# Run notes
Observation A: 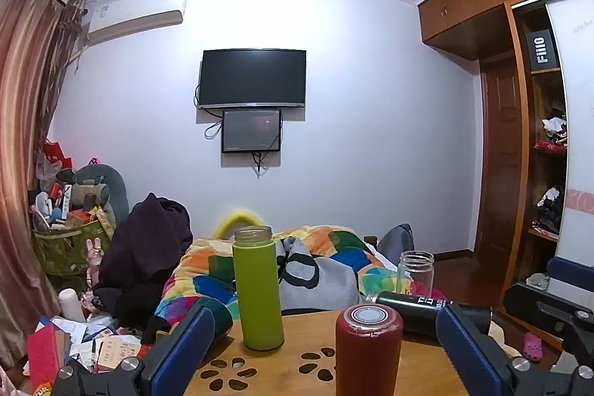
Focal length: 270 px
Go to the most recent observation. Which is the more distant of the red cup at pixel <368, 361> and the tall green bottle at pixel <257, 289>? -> The tall green bottle.
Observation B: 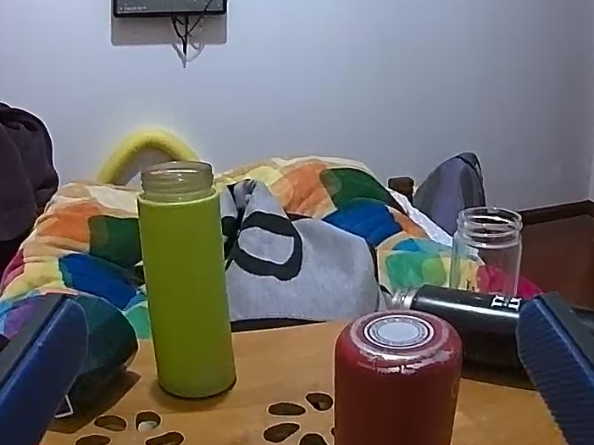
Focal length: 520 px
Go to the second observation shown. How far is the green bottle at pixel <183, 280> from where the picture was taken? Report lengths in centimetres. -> About 36.0 centimeters.
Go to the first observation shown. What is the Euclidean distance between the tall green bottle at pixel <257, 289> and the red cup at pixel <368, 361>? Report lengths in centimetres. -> About 20.0 centimeters.
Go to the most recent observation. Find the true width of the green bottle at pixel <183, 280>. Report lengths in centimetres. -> About 6.0 centimeters.
